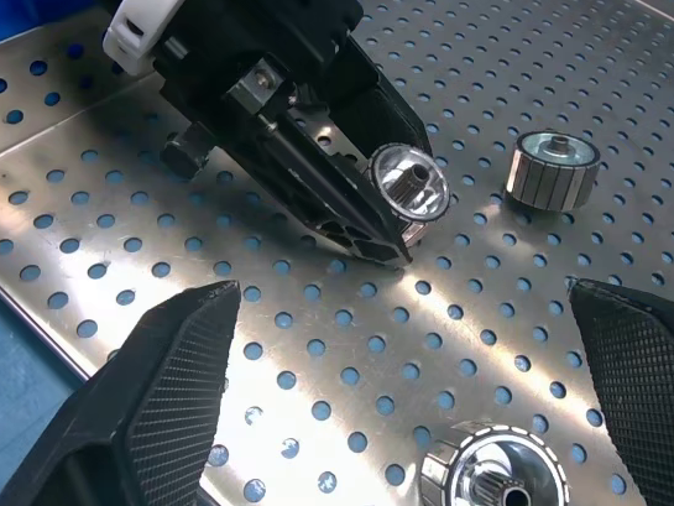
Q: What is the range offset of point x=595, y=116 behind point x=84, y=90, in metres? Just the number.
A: 0.067
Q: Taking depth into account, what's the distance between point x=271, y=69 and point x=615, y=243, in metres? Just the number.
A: 0.185
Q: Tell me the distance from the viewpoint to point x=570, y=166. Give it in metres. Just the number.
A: 0.204
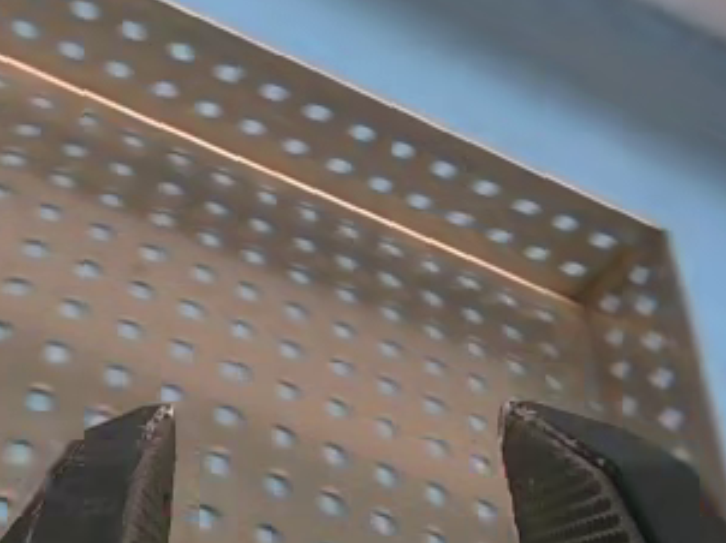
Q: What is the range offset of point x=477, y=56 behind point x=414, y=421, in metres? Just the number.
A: 0.145
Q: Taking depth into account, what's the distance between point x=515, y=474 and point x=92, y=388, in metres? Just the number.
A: 0.147
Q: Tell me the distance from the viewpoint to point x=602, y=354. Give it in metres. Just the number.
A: 0.319
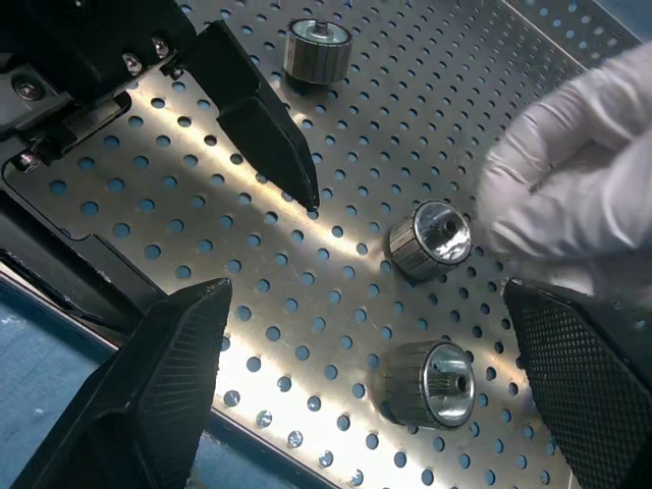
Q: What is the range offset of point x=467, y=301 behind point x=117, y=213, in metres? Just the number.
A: 0.061
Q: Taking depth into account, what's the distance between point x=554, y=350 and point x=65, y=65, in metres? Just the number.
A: 0.125
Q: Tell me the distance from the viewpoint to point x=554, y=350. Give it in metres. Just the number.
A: 0.081
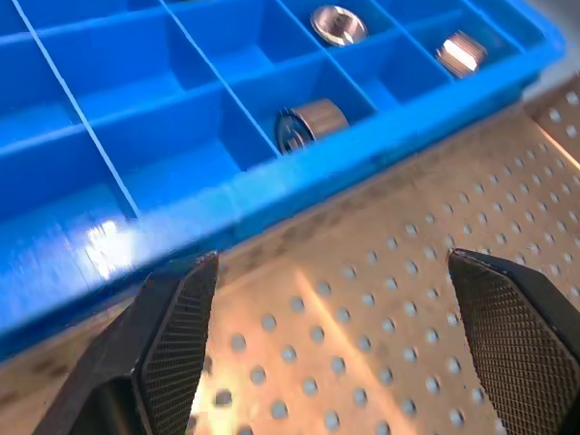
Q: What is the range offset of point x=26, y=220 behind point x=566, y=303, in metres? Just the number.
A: 0.102
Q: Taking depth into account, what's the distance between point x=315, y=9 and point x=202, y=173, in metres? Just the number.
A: 0.146
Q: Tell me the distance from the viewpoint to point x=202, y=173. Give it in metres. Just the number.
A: 0.205
